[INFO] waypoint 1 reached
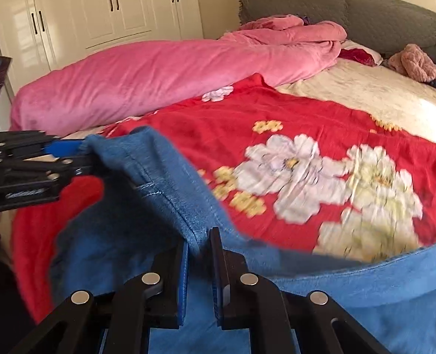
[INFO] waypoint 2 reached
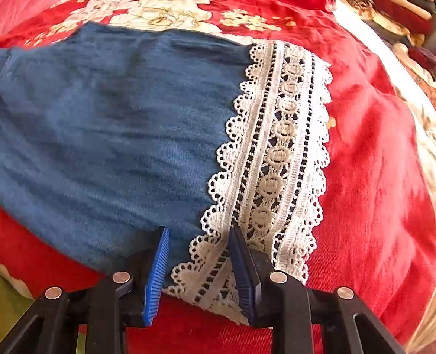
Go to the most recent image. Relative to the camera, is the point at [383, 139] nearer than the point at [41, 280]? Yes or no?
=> No
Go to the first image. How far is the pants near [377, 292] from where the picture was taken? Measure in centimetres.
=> Roughly 12 cm
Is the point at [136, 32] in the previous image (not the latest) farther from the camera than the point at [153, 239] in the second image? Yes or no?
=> Yes
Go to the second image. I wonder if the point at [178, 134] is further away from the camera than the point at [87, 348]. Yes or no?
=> Yes
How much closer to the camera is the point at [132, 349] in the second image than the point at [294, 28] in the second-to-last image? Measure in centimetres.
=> 95 cm
